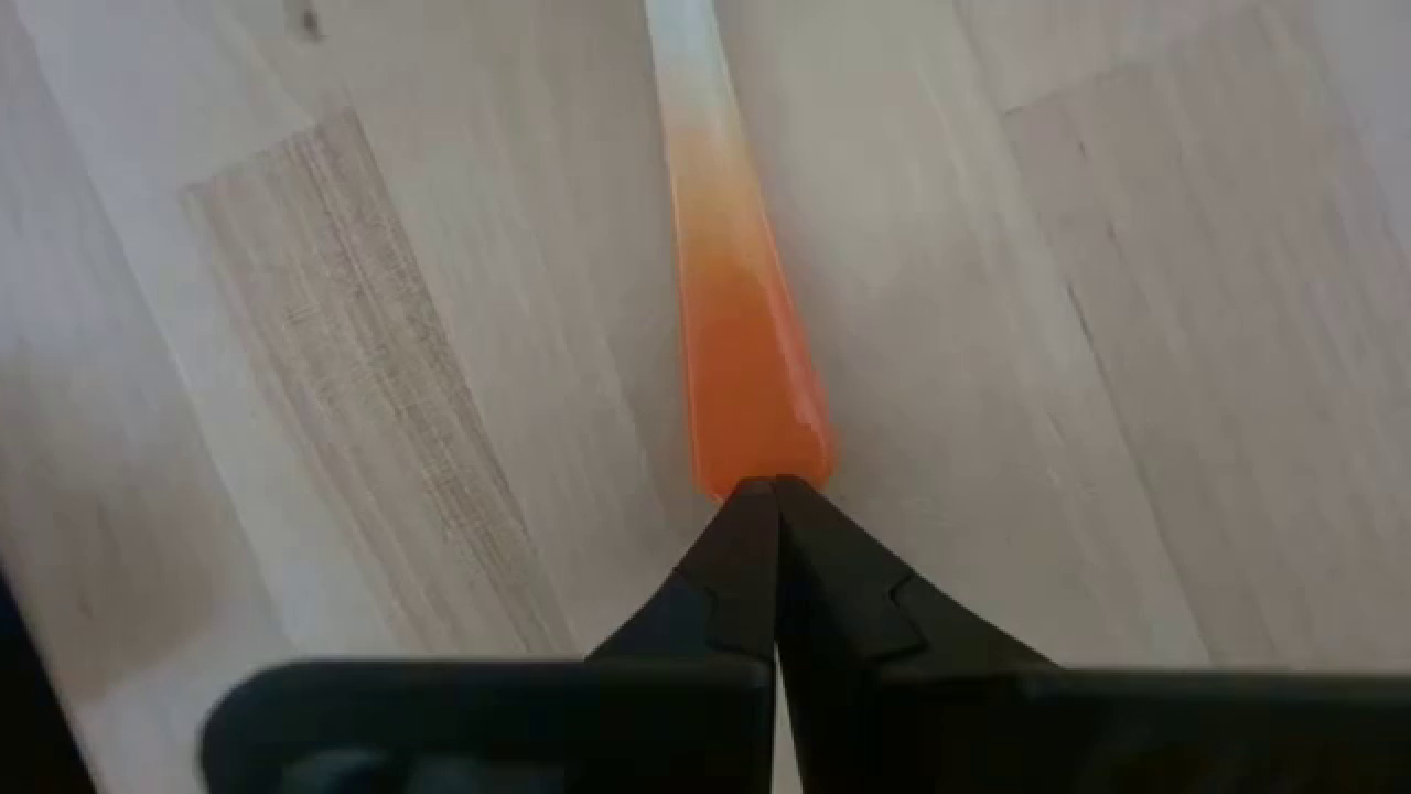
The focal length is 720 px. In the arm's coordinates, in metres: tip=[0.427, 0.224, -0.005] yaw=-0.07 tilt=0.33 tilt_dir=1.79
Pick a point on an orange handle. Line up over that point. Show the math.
Orange handle: at (761, 437)
Where the gripper would land: (773, 517)
Error right in the picture ≈ -0.002 m
Error up in the picture ≈ 0.013 m
Picture right, in the arm's axes = (cos(yaw), sin(yaw)) = (cos(-0.07), sin(-0.07)) = (0.998, -0.070)
Picture up, in the arm's axes = (-sin(yaw), cos(yaw)) = (0.070, 0.998)
Move = error right * picture right + error up * picture up = -0.002 * (0.998, -0.070) + 0.013 * (0.070, 0.998) = (-0.001, 0.013) m
Target = tip + move = (0.427, 0.224) + (-0.001, 0.013) = (0.426, 0.237) m
Distance to move = sqrt((-0.001)^2 + 0.013^2) = 0.013 m
Lined up before the move (within 0.02 m)? 0.013 < 0.02, so yes
